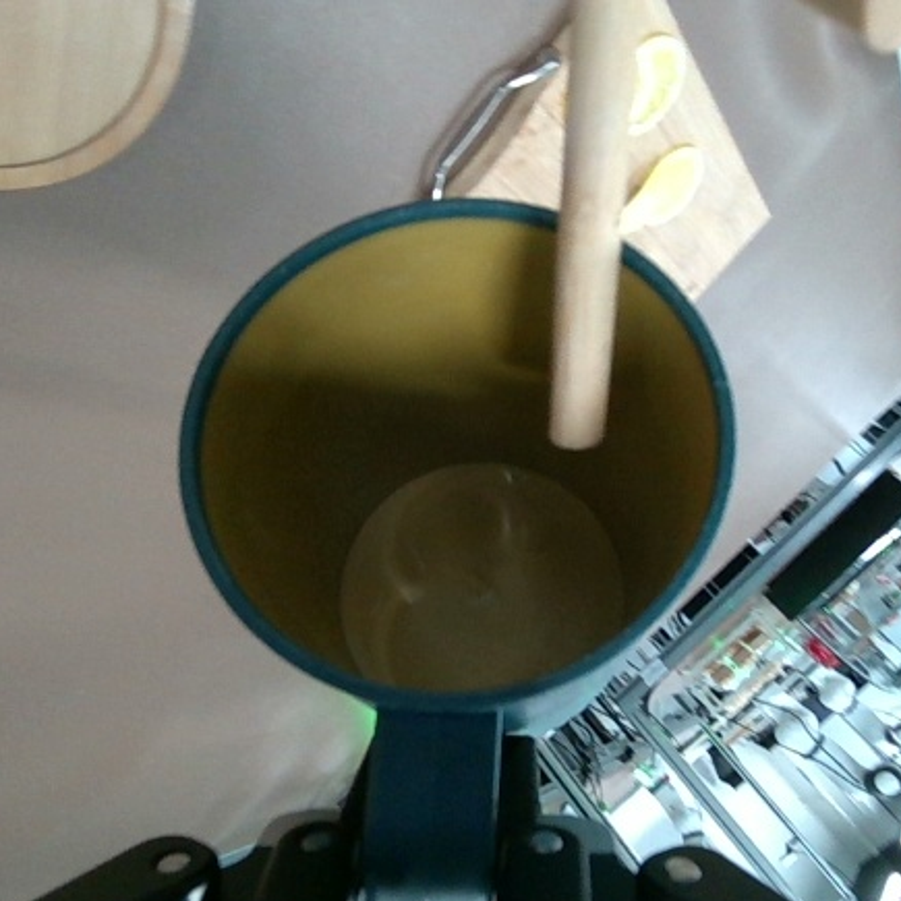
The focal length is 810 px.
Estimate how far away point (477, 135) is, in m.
0.440
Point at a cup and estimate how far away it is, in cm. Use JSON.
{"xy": [378, 371], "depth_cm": 15.6}
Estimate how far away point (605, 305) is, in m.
0.129
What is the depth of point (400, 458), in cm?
18.5
